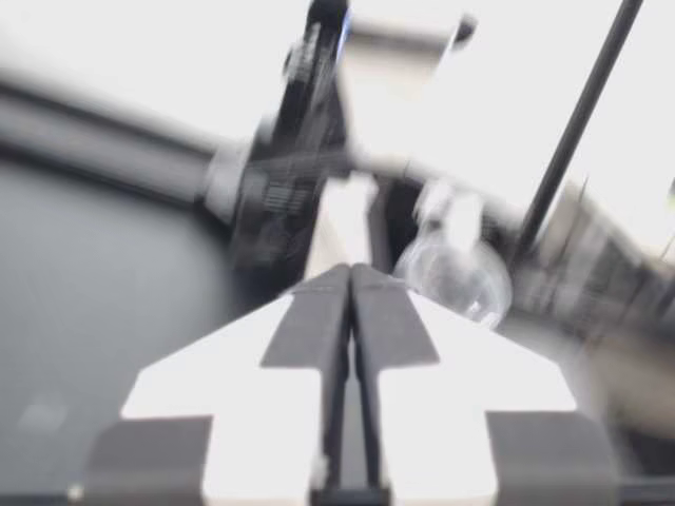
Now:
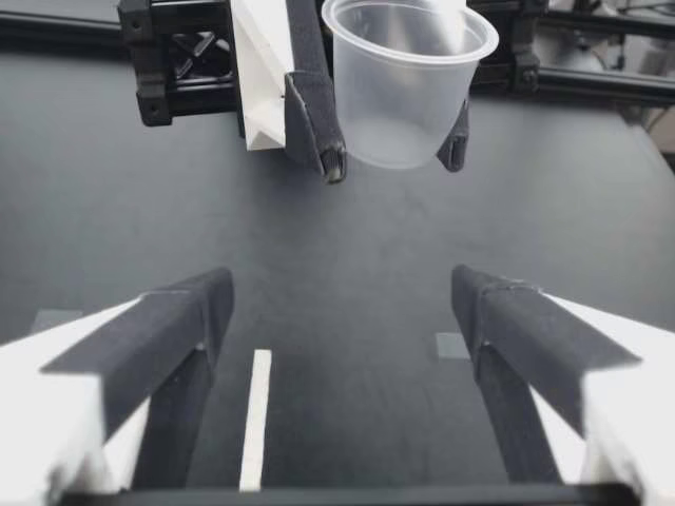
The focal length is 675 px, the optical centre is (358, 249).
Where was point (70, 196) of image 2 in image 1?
[75, 310]
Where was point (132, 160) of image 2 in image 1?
[133, 292]
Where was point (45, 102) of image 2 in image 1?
[64, 232]
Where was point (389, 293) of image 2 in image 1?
[344, 440]
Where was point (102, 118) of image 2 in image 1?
[112, 253]
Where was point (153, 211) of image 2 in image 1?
[146, 335]
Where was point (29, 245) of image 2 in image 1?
[32, 342]
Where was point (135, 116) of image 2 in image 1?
[141, 257]
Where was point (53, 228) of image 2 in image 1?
[56, 333]
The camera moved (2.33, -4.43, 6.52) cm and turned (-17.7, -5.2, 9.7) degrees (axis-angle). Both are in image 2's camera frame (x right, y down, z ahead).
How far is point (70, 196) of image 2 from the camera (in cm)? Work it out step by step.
Same point in image 1: (75, 310)
Lens distortion: small
Corrected for the turn = (75, 310) rotated by (17.7, 5.2, -9.7) degrees = (139, 143)
Disparity in x = 139 - 70 = 69 px
Pixels from centre = 139 - 358 = -219 px
Depth = (focal length × move right - pixels from centre × move ahead) / disparity = (675 × 2.33 - (-219) × 6.52) / 69 = (1572.75 - (-1427.88)) / 69 = 3000.63 / 69 = 43.5 cm
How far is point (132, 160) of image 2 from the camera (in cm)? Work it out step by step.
Same point in image 1: (133, 292)
Lens distortion: small
Corrected for the turn = (133, 292) rotated by (17.7, 5.2, -9.7) degrees = (188, 115)
Disparity in x = 188 - 132 = 56 px
Pixels from centre = 188 - 358 = -170 px
Depth = (focal length × move right - pixels from centre × move ahead) / disparity = (675 × 2.33 - (-170) × 6.52) / 56 = (1572.75 - (-1108.4)) / 56 = 2681.15 / 56 = 47.9 cm
